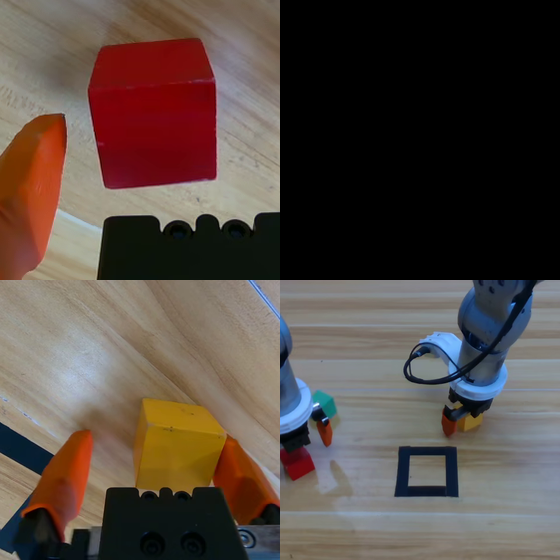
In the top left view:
* **the red cube near (x=153, y=110) distance from lens (meters):** 0.123
* **the red cube near (x=153, y=110) est. width (meters):** 0.039
